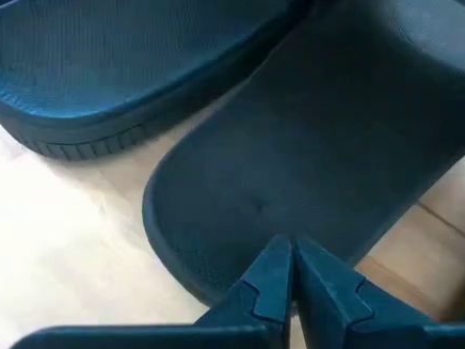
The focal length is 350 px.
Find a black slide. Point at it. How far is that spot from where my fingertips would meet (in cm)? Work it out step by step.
Where the fingertips would meet: at (301, 249), depth ≈ 10.9 cm
Black slide: at (400, 78), depth ≈ 15.3 cm
Ahead = object depth − fingertip depth = 15.3 − 10.9 = 4.4 cm
Right of the fingertips ≈ 4.8 cm
Down from the fingertips ≈ -6.8 cm
Straight-line distance = √(ahead² + right² + down²) = √(4.4² + 4.8² + (-6.8)²) = 9.4 cm
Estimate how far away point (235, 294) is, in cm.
6.7
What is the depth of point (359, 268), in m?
0.14
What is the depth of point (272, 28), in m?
0.16
